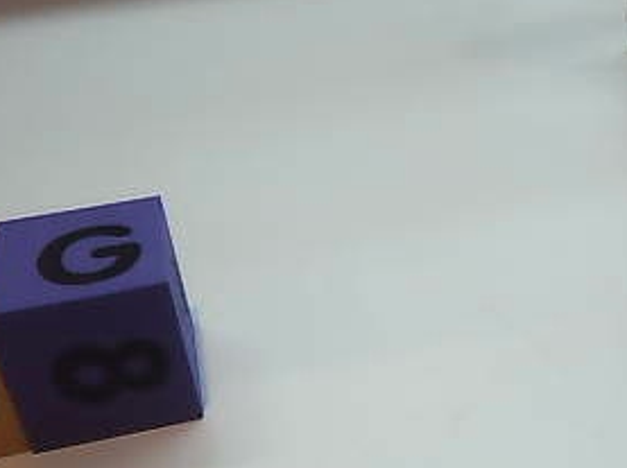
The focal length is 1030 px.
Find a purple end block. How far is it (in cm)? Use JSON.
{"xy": [84, 324], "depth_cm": 28.3}
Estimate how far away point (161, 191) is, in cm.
42.9
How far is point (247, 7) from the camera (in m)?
0.595
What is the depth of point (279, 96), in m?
0.495
